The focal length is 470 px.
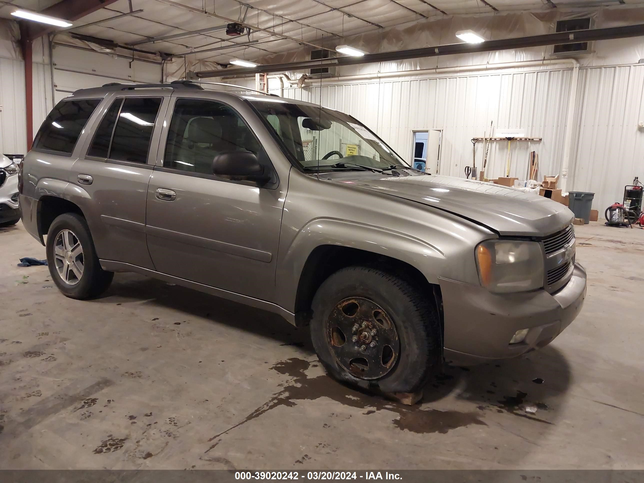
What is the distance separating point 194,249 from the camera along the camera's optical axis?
2963 millimetres

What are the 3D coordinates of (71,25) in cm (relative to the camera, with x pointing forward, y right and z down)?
(1138, -602, -519)

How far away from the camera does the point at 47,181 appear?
3711 millimetres

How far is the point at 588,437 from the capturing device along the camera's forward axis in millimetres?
2188

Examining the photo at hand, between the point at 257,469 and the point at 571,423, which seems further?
the point at 571,423

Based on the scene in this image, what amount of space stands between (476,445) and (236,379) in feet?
4.21

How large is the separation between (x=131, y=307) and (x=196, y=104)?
5.65ft

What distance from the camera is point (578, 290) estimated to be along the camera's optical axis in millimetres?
2455

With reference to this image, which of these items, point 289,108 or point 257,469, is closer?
point 257,469

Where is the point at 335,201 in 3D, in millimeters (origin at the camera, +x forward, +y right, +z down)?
(2459, 70, -206)

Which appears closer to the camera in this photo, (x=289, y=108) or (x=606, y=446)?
(x=606, y=446)

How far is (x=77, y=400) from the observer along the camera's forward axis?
7.75ft

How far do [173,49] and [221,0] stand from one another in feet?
19.1

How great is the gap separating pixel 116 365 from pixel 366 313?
4.96 feet

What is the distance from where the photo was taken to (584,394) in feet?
8.58

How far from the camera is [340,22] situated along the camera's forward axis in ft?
42.3

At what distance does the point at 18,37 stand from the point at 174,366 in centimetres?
1382

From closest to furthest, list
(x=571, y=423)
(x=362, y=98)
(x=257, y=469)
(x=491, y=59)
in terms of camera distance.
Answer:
(x=257, y=469), (x=571, y=423), (x=491, y=59), (x=362, y=98)

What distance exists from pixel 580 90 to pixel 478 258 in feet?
36.4

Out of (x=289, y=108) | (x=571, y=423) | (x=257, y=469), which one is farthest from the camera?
(x=289, y=108)

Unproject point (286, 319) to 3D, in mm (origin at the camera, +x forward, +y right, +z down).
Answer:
(2689, -200, 441)

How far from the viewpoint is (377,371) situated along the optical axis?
7.91 feet

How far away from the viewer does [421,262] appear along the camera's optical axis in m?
2.14
